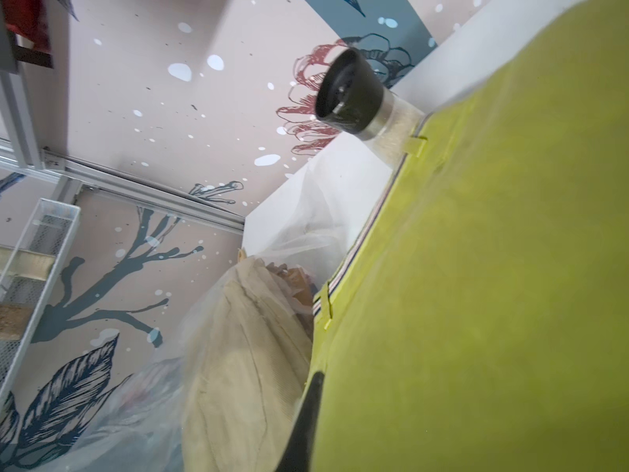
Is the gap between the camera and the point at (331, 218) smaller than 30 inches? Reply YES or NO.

YES.

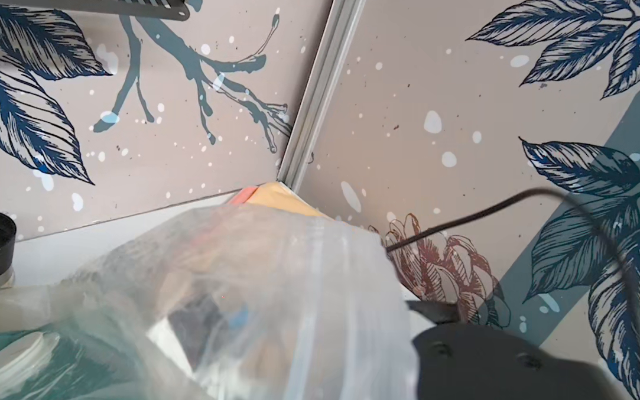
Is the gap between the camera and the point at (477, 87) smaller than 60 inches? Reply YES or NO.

YES.

